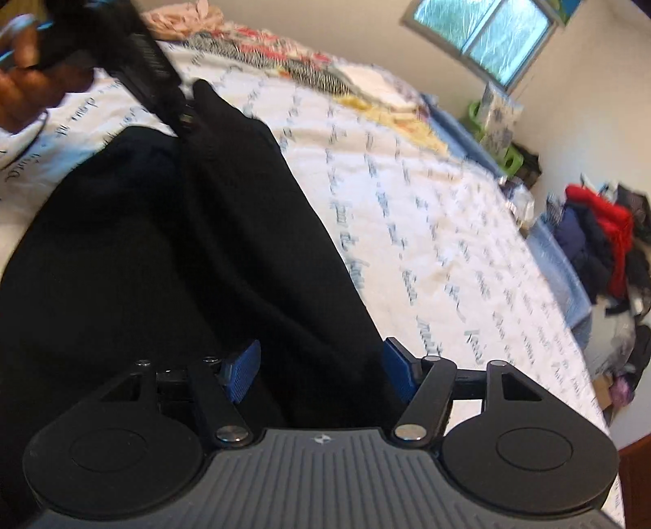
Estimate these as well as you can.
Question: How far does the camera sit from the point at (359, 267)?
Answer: Around 29.1 centimetres.

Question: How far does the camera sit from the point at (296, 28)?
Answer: Around 140.1 centimetres.

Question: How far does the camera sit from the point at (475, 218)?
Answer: Around 52.0 centimetres.

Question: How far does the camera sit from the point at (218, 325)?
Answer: Around 15.7 centimetres.

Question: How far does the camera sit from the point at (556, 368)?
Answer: Around 35.4 centimetres.

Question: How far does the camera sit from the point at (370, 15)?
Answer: Around 137.1 centimetres.

